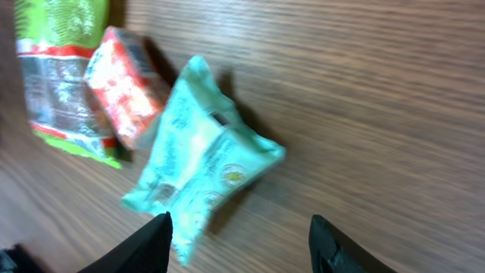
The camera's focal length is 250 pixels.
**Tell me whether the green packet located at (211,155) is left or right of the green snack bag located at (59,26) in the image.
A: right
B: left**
A: right

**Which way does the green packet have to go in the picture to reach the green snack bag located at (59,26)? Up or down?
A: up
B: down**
A: up

